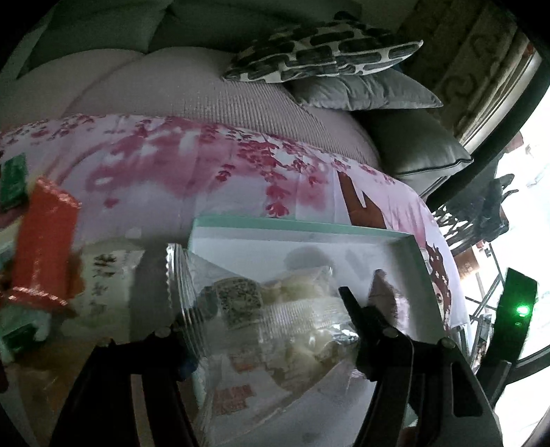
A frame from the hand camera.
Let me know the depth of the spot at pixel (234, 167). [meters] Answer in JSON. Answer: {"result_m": 0.240}
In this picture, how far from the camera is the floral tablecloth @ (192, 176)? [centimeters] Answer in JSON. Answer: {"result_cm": 21.1}
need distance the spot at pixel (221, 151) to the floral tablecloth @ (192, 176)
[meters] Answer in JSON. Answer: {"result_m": 0.058}
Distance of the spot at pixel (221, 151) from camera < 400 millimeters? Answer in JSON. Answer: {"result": true}
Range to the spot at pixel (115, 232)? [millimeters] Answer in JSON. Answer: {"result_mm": 149}
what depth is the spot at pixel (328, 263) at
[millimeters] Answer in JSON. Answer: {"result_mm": 213}
